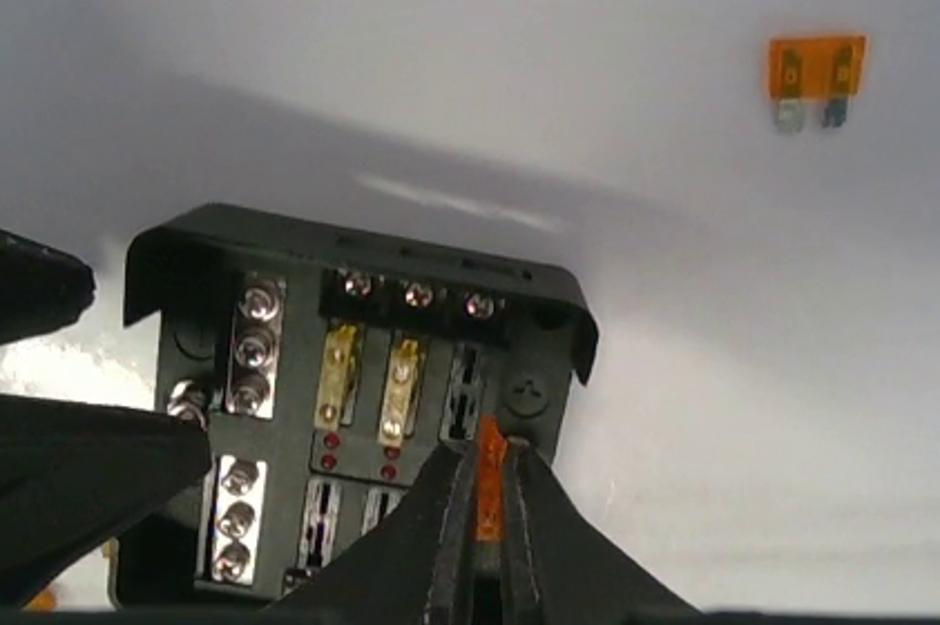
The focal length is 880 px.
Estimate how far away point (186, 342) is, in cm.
17.4
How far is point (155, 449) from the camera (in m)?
0.14
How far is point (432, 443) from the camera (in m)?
0.18
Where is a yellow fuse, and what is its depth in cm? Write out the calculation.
Pixel: (336, 373)
Endpoints: (329, 429), (344, 325)
Size in the image = sqrt((344 - 329)^2 + (429 - 325)^2) = 105 px
Physical size: about 2.1 cm
Distance from the camera = focal length * physical size / size in the image = 880 * 2.1 / 105 = 17.6 cm
